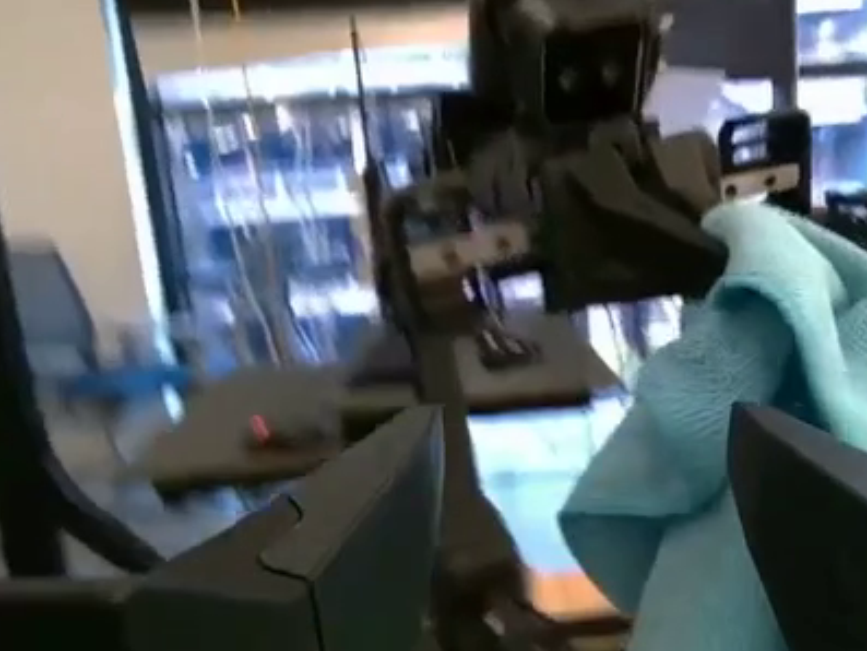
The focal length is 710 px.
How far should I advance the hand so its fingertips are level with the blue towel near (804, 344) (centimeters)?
approximately 6.2 cm
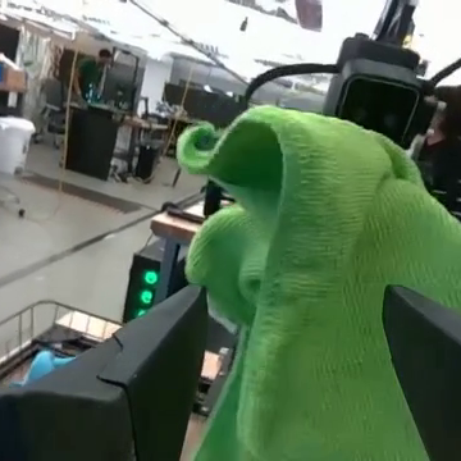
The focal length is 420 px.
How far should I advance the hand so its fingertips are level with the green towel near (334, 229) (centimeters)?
approximately 3.9 cm
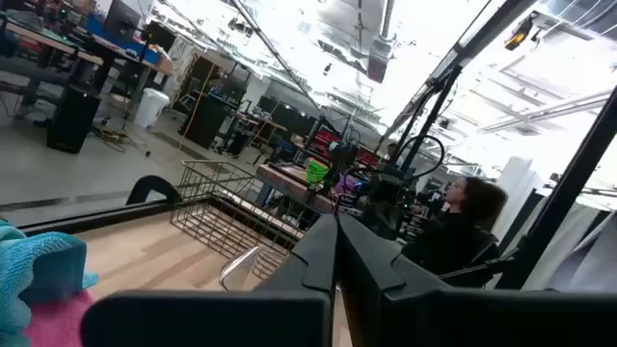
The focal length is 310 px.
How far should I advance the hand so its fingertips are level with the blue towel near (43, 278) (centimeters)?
approximately 11.7 cm
